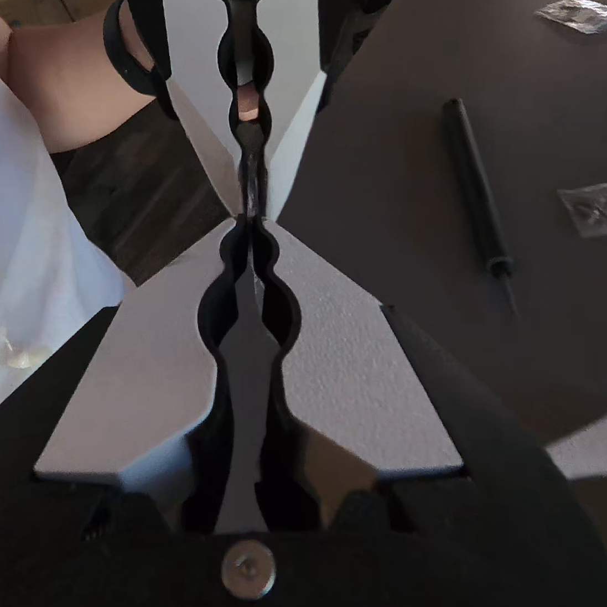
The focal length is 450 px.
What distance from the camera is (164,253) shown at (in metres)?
1.783

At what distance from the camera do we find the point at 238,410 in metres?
0.259

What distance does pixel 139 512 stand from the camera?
0.197 feet

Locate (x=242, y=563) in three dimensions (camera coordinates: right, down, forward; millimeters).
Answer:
(-8, 30, 55)

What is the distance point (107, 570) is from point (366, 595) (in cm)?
2.9

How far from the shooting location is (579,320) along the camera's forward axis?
0.255 meters

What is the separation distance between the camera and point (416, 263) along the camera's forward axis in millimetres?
290

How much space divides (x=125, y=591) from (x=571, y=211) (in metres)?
0.315

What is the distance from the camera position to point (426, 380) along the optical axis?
83 millimetres

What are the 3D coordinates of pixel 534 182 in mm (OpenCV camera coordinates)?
(150, -83, 307)

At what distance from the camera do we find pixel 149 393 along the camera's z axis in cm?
7.6

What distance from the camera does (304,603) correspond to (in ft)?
0.169

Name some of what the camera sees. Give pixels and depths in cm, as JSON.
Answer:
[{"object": "black screwdriver", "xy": [473, 182], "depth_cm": 30.1}, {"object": "crumpled bag", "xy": [584, 15], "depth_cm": 39.0}]

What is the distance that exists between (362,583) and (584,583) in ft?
0.089
